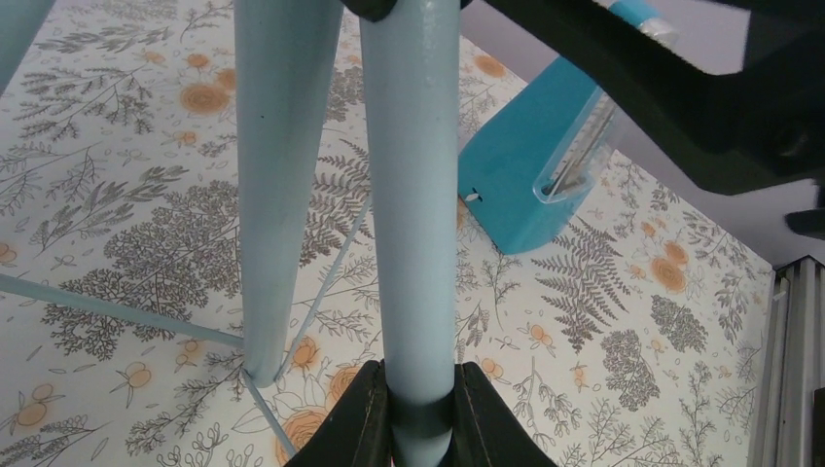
If I widen the canvas only on the side opposite where the blue metronome lies relative to the gripper, do I extend the left or right edge?
=> left
Which answer, right or left, is the true side of the gripper where the blue metronome sits in the camera view?
=> right
